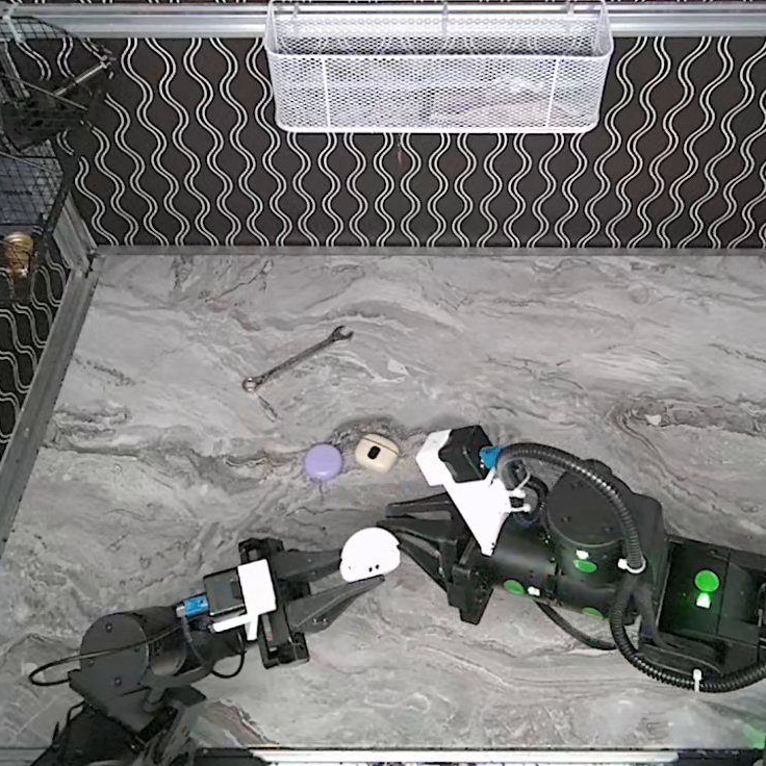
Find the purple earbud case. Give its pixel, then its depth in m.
(323, 460), 0.980 m
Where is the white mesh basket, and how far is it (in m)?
(456, 66), 1.036 m
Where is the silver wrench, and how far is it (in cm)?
(248, 384), 106.9 cm
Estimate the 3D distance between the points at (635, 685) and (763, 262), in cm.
69.9
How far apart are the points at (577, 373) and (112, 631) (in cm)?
71.0
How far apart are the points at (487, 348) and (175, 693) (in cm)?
63.2
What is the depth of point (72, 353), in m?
1.118
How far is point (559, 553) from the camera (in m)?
0.510
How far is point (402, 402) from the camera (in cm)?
105.9
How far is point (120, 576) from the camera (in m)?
0.906
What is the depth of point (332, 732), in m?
0.801
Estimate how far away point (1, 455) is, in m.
1.047
